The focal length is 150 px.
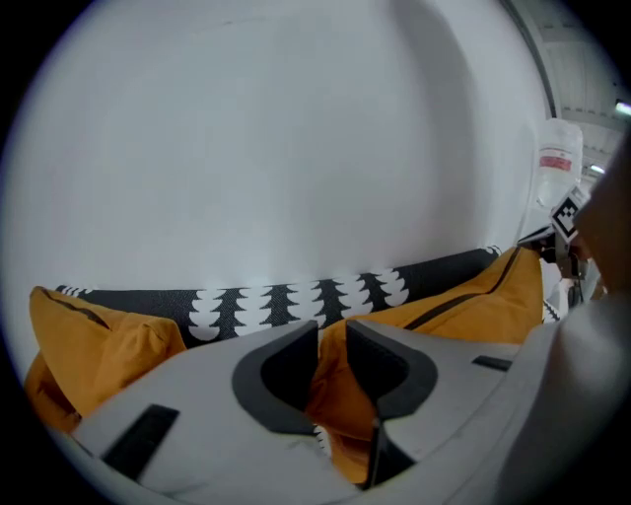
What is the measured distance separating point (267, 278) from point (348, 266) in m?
0.119

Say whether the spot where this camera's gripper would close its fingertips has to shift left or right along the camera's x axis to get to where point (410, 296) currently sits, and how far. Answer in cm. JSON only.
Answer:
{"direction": "right", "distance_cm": 12.4}

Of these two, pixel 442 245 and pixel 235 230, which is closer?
pixel 235 230

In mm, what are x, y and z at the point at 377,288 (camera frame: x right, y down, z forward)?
(76, 58, 199)

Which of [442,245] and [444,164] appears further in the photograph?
[442,245]

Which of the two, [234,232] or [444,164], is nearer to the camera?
[234,232]

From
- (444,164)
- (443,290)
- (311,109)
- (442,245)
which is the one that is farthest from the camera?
(442,245)

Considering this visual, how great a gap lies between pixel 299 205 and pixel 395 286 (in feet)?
0.579

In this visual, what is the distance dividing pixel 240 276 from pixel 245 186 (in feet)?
0.390

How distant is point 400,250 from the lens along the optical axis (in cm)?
23.3

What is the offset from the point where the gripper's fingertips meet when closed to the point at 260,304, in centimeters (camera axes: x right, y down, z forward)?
(-8.5, 1.6, 5.7)

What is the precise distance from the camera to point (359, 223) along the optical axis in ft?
0.642

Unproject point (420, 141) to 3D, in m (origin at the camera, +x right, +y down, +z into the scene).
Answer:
(0.138, -0.151, 0.162)

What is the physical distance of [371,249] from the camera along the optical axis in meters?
0.217

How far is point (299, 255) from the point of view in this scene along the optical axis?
0.641 ft

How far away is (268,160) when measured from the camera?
14.0cm

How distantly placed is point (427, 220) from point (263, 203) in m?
0.253

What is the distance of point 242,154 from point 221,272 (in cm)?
15.2

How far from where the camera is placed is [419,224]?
0.220m

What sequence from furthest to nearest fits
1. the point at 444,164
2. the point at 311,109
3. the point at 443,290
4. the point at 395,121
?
1. the point at 443,290
2. the point at 444,164
3. the point at 395,121
4. the point at 311,109

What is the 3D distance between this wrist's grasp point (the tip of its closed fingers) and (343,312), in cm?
7.7

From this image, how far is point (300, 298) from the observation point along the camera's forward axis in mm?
179

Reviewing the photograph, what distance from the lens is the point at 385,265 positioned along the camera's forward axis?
238mm

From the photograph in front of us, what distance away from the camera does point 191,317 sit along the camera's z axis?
0.142 metres

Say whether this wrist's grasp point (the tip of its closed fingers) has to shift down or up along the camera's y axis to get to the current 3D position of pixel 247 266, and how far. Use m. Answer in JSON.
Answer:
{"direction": "up", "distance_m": 0.027}

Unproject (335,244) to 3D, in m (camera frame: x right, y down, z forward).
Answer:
(0.017, -0.004, 0.200)

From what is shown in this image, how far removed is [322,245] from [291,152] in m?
0.118
